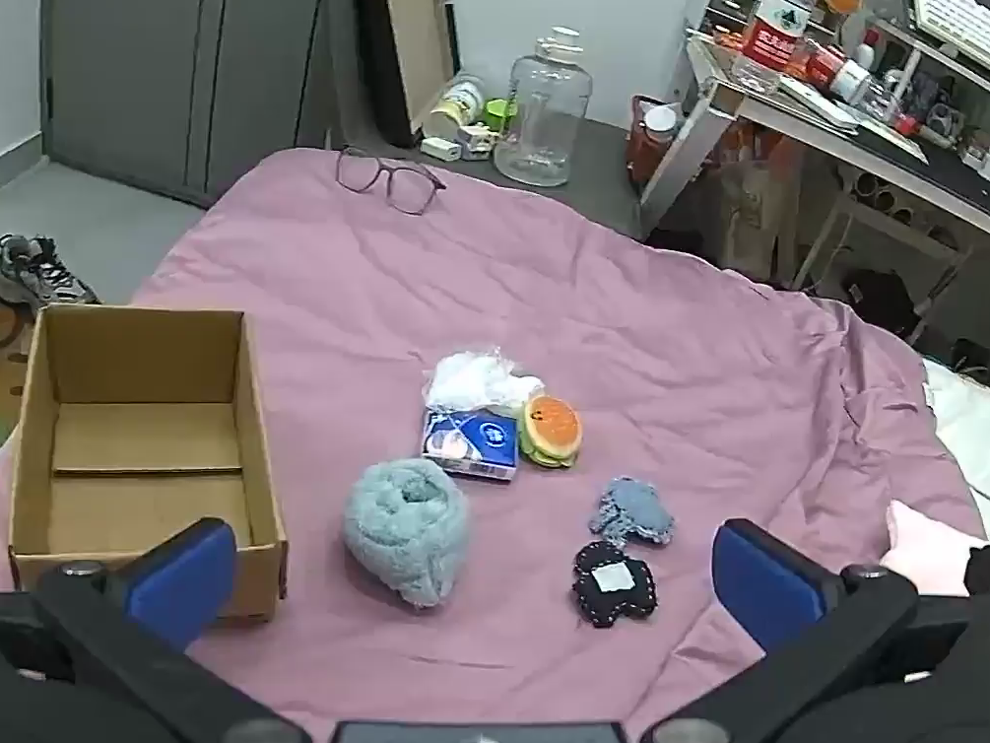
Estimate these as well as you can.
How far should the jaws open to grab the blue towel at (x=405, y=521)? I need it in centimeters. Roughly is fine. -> About 9 cm.
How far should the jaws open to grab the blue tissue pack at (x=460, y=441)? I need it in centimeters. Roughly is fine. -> About 7 cm.
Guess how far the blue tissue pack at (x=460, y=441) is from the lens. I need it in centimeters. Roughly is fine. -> About 56 cm.
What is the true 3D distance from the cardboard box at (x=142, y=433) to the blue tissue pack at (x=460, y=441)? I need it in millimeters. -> About 244 mm.
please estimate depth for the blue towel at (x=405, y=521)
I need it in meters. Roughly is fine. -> About 0.45 m.
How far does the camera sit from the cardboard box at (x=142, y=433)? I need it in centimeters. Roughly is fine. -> About 51 cm.
